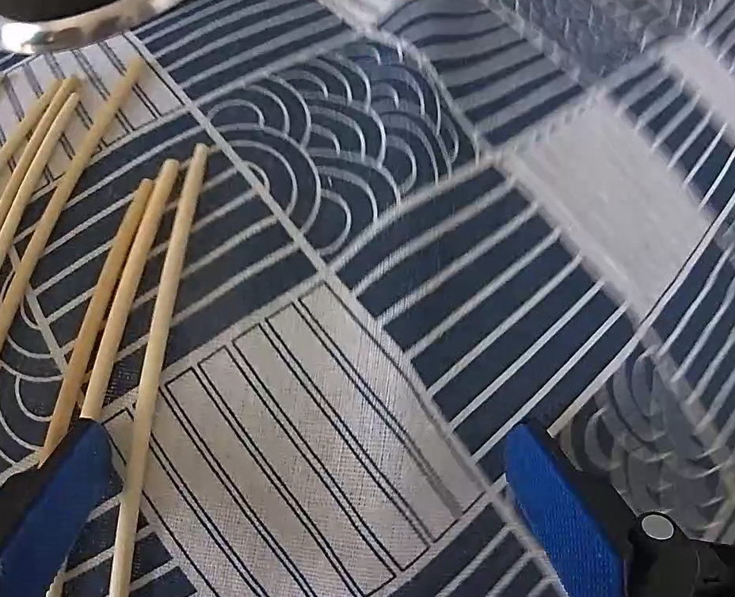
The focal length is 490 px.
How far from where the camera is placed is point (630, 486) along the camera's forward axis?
124 mm

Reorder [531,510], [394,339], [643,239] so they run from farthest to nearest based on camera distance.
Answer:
[643,239] > [394,339] > [531,510]

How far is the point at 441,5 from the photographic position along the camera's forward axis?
0.596ft

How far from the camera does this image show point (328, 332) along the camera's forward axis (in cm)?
12.6

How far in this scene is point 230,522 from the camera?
0.348 feet

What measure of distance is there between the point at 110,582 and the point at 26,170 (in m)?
0.129

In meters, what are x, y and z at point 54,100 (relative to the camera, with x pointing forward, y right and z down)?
(0.136, -0.109, -0.071)

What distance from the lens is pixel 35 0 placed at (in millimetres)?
133

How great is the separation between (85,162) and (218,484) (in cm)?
10.7

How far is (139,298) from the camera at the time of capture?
4.79 inches

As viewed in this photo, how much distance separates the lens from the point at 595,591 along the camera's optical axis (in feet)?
0.222

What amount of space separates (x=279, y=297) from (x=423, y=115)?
0.080 m

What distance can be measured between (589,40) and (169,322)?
219mm

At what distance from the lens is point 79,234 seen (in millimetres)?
125

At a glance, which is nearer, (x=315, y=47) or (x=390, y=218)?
(x=390, y=218)

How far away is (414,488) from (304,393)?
0.037 meters

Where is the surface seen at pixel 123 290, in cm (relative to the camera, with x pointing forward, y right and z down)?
(11.8, -6.5, -0.2)

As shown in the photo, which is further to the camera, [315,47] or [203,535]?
[315,47]

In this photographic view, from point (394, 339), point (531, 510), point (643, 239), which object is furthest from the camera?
point (643, 239)

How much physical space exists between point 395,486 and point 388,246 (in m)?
0.065

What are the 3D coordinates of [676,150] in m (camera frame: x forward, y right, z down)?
(0.177, 0.139, -0.063)

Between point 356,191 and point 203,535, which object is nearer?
point 203,535

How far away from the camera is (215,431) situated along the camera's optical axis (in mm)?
113
